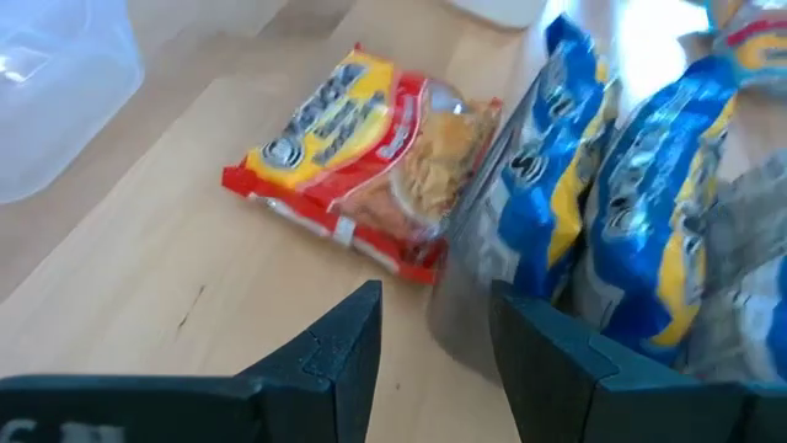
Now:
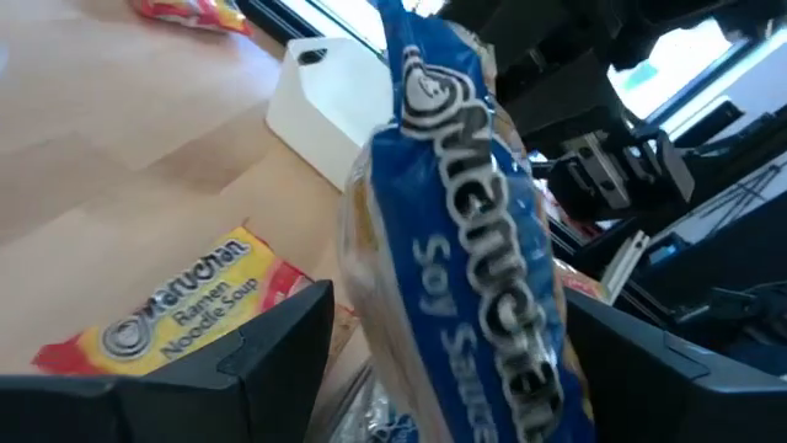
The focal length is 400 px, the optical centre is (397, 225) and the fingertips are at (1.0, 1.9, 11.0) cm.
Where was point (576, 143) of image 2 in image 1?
out of view
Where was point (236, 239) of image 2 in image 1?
[353, 61]
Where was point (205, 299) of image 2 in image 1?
[339, 114]
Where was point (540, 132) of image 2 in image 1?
out of view
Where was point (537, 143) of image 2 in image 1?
out of view
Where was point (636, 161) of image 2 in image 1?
out of view
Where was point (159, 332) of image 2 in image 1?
[306, 146]
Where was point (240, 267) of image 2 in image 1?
[363, 84]
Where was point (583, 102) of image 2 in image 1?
out of view
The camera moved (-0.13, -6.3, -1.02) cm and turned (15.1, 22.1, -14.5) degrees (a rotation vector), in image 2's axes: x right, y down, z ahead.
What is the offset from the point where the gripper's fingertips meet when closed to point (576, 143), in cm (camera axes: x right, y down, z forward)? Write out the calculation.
Same point in image 1: out of view, so can't triangulate
Estimated depth ≈ 17.6 cm
Right of the camera = (x - centre x) × depth / focal length = (576 - 397) × 17.6 / 400 = 7.9 cm
Down from the camera = (y - centre y) × depth / focal length = (143 - 225) × 17.6 / 400 = -3.6 cm
From the fingertips = (right, down, depth) - fingertips = (7.9, -3.6, 17.6) - (1.0, 1.9, 11.0) = (6.9, -5.5, 6.6) cm
If I closed now, would that point be between the fingertips? no
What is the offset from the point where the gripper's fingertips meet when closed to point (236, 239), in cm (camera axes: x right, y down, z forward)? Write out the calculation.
Same point in image 1: (353, 61)
Lens distortion: small
Corrected for the turn = (353, 61) rotated by (-15.1, -22.1, 14.5) degrees = (225, 139)
Disparity in y = 139 - 239 = -100 px
Pixels from centre = 139 - 225 = -86 px
Depth = (focal length × move down - pixels from centre × move ahead) / disparity = (400 × (-6.3) - (-86) × (-1.02)) / (-100) = (-2520 - 87.72) / (-100) = -2607.72 / (-100) = 26.1 cm
Right of the camera = (x - centre x) × depth / focal length = (236 - 397) × 26.1 / 400 = -10.5 cm
Down from the camera = (y - centre y) × depth / focal length = (239 - 225) × 26.1 / 400 = 0.9 cm
From the fingertips = (right, down, depth) - fingertips = (-10.5, 0.9, 26.1) - (1.0, 1.9, 11.0) = (-11.5, -1.0, 15.1) cm
If I closed now, would that point be between the fingertips? no
